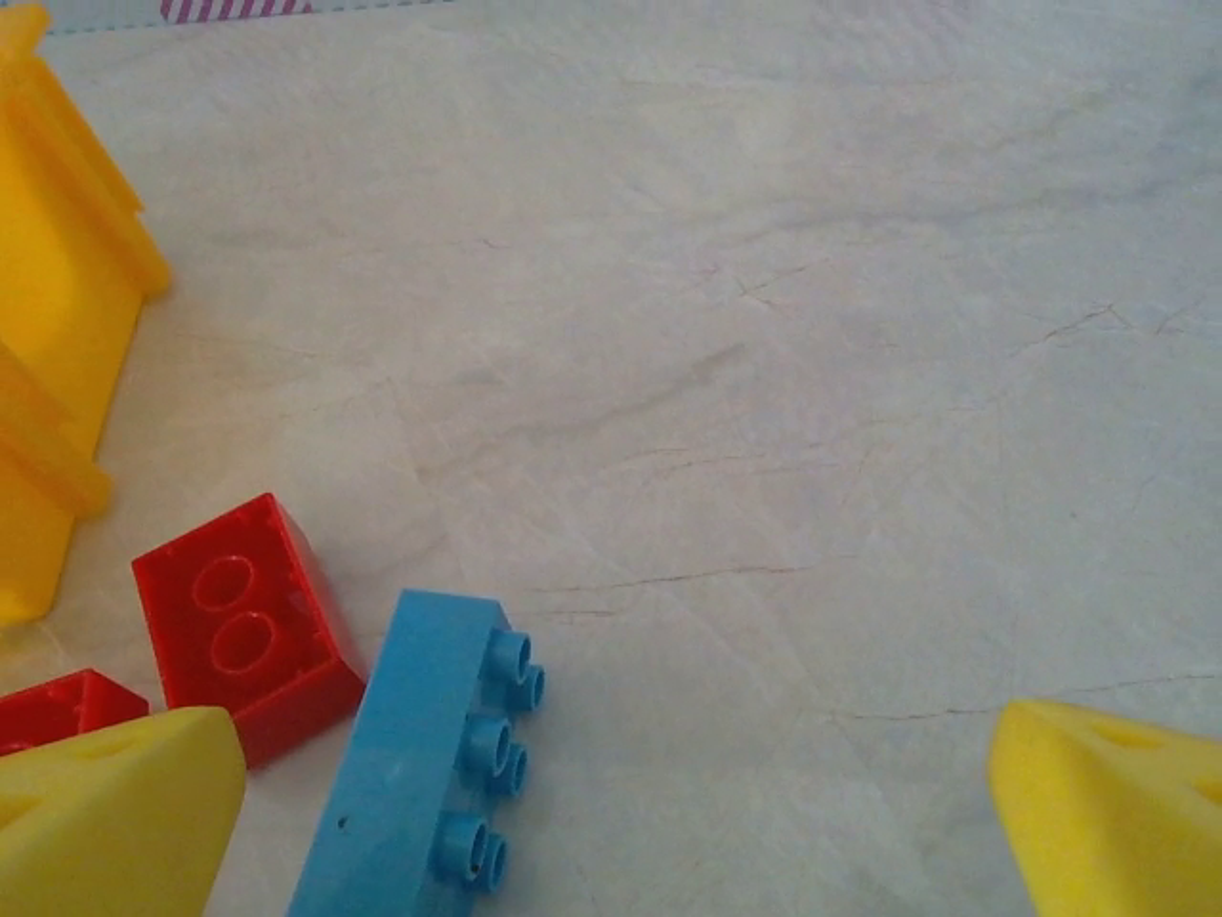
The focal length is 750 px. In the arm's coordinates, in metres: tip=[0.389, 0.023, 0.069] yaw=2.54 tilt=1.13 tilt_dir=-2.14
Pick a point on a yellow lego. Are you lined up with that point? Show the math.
Yellow lego: at (83, 262)
Going straight down, the gripper lands at: (640, 844)
Error right in the picture ~ -0.151 m
Error up in the picture ~ 0.146 m
Picture right, in the arm's axes = (cos(yaw), sin(yaw)) = (cos(2.54), sin(2.54)) = (-0.824, 0.566)
Picture up, in the arm's axes = (-sin(yaw), cos(yaw)) = (-0.566, -0.824)
Move = error right * picture right + error up * picture up = -0.151 * (-0.824, 0.566) + 0.146 * (-0.566, -0.824) = (0.042, -0.206) m
Target = tip + move = (0.389, 0.023) + (0.042, -0.206) = (0.431, -0.183) m
Distance to move = sqrt(0.042**2 + (-0.206)**2) = 0.210 m
Lined up (within 0.02 m)? 0.210 >= 0.02, so no
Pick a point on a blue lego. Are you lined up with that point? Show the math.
Blue lego: at (409, 845)
Going straight down, the gripper lands at: (640, 844)
Error right in the picture ~ -0.034 m
Error up in the picture ~ -0.005 m
Picture right, in the arm's axes = (cos(yaw), sin(yaw)) = (cos(2.54), sin(2.54)) = (-0.824, 0.566)
Picture up, in the arm's axes = (-sin(yaw), cos(yaw)) = (-0.566, -0.824)
Move = error right * picture right + error up * picture up = -0.034 * (-0.824, 0.566) + (-0.005) * (-0.566, -0.824) = (0.031, -0.015) m
Target = tip + move = (0.389, 0.023) + (0.031, -0.015) = (0.420, 0.008) m
Distance to move = sqrt(0.031**2 + (-0.015)**2) = 0.034 m
Lined up (within 0.02 m)? 0.034 >= 0.02, so no
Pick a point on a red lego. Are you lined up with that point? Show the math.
Red lego: at (243, 621)
Going straight down, the gripper lands at: (640, 844)
Error right in the picture ~ -0.077 m
Error up in the picture ~ 0.037 m
Picture right, in the arm's axes = (cos(yaw), sin(yaw)) = (cos(2.54), sin(2.54)) = (-0.824, 0.566)
Picture up, in the arm's axes = (-sin(yaw), cos(yaw)) = (-0.566, -0.824)
Move = error right * picture right + error up * picture up = -0.077 * (-0.824, 0.566) + 0.037 * (-0.566, -0.824) = (0.043, -0.074) m
Target = tip + move = (0.389, 0.023) + (0.043, -0.074) = (0.432, -0.051) m
Distance to move = sqrt(0.043**2 + (-0.074)**2) = 0.086 m
Lined up (within 0.02 m)? 0.086 >= 0.02, so no
